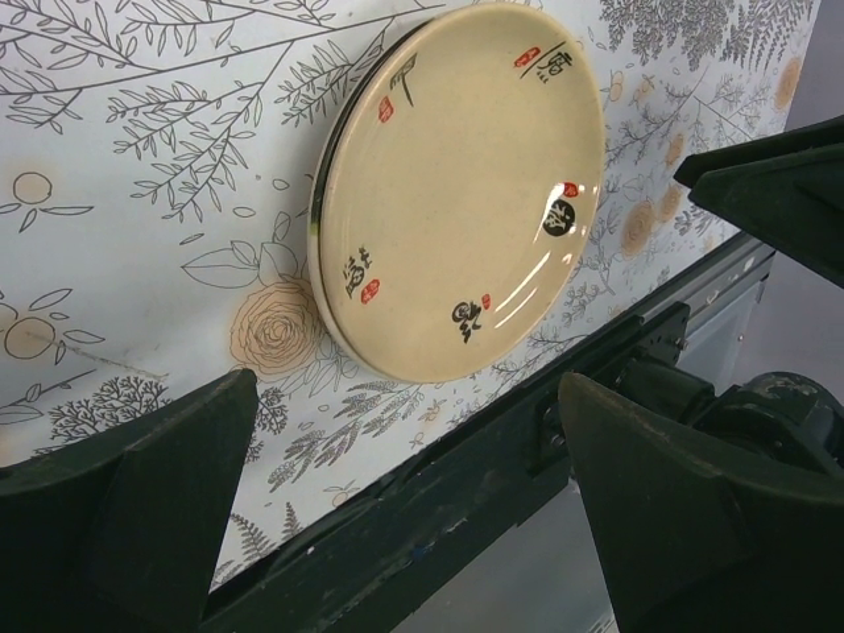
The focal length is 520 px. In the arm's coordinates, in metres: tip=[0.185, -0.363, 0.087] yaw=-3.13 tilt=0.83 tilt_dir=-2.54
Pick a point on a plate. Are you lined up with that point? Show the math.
Plate: pixel (458, 183)
Spot straight below the gripper: (288, 309)
Offset right in the picture ~ 0.079 m
Offset up in the picture ~ 0.037 m
Picture right, in the arm's axes = (cos(yaw), sin(yaw)) = (cos(-3.13), sin(-3.13)) = (-1.000, -0.012)
Picture up, in the arm's axes = (-sin(yaw), cos(yaw)) = (0.012, -1.000)
Move = offset right * picture right + offset up * picture up = 0.079 * (-1.000, -0.012) + 0.037 * (0.012, -1.000) = (-0.079, -0.038) m
Target = tip + move = (0.185, -0.363) + (-0.079, -0.038) = (0.106, -0.401) m
Length of the move = sqrt((-0.079)**2 + (-0.038)**2) = 0.088 m
Lined up (within 0.02 m)? 0.088 >= 0.02, so no
